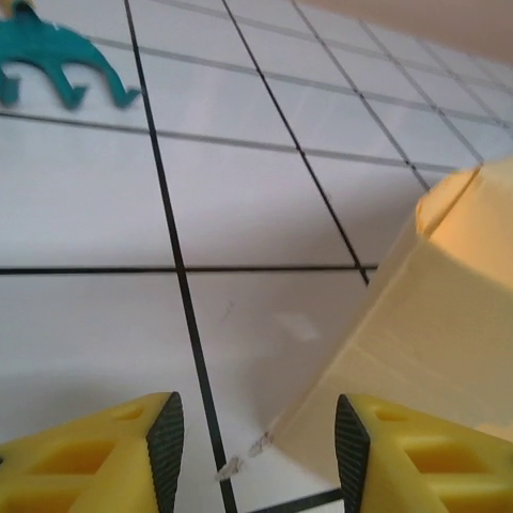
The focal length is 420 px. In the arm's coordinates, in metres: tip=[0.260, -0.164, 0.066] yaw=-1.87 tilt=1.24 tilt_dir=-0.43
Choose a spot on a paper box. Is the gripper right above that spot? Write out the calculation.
Paper box: pixel (461, 339)
Spot straight below the gripper: (194, 485)
Gap right in the picture ≈ 0.038 m
Gap up in the picture ≈ 0.012 m
Picture right, in the arm's axes = (cos(yaw), sin(yaw)) = (cos(-1.87), sin(-1.87)) = (-0.295, -0.956)
Picture up, in the arm's axes = (-sin(yaw), cos(yaw)) = (0.956, -0.295)
Move = gap right * picture right + gap up * picture up = 0.038 * (-0.295, -0.956) + 0.012 * (0.956, -0.295) = (0.000, -0.040) m
Target = tip + move = (0.260, -0.164) + (0.000, -0.040) = (0.260, -0.204) m
Distance to move = sqrt(0.000^2 + (-0.040)^2) = 0.040 m
Lined up (within 0.02 m)? 0.040 >= 0.02, so no
